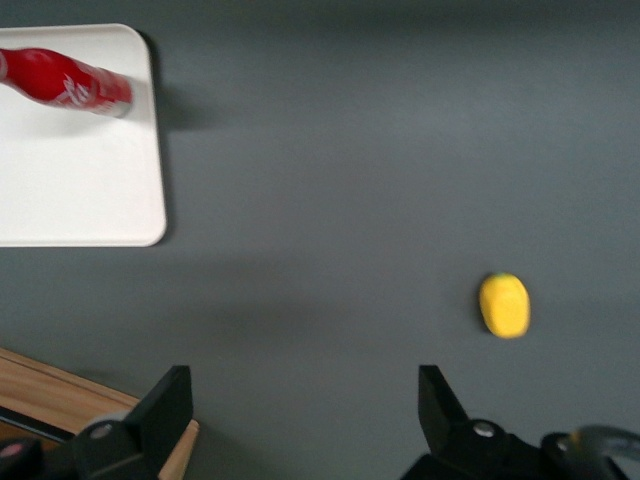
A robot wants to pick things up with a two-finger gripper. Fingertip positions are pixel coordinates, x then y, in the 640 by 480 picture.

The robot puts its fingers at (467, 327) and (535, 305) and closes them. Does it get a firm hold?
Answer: Yes

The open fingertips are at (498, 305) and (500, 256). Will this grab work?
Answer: No

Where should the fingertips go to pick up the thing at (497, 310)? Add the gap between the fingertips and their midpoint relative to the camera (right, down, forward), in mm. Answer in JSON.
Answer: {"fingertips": [[470, 288], [529, 312]], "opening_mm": 82, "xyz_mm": [219, 74, 478]}

